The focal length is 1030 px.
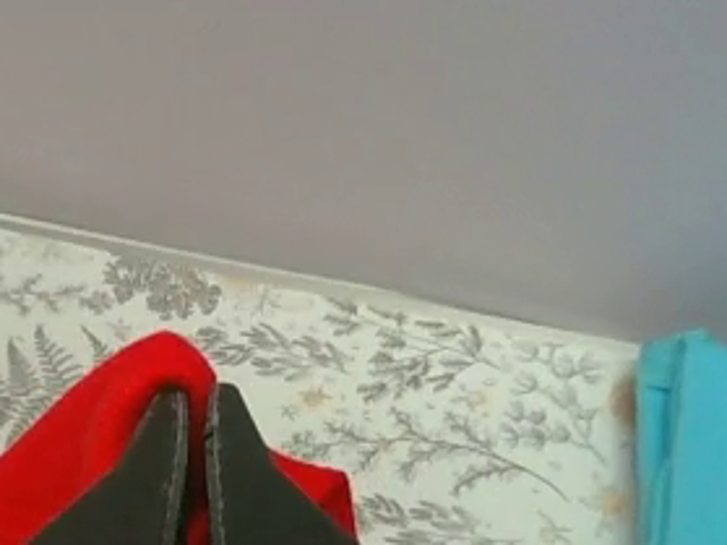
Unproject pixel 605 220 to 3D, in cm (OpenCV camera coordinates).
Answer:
(13.0, -2.8, 58.3)

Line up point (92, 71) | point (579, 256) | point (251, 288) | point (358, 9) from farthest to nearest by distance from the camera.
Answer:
point (251, 288), point (579, 256), point (92, 71), point (358, 9)

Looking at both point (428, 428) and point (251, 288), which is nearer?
point (428, 428)

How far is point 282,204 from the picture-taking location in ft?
2.064

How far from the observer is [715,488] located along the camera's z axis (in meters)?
0.540

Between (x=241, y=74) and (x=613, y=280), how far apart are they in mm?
248

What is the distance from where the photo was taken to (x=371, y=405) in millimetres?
616

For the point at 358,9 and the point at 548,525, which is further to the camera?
the point at 548,525

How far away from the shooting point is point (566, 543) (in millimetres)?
574

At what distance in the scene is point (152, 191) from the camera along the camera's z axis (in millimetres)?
647

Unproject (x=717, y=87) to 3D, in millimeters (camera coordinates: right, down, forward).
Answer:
(160, -85, 497)

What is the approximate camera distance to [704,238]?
0.579 meters

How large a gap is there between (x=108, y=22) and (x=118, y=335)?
0.661 feet

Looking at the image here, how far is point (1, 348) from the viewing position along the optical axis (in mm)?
626

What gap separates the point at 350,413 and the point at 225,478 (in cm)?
51.4

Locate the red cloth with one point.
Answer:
[40, 460]

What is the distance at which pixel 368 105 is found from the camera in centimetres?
54.9

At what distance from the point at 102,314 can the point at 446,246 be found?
22.0cm
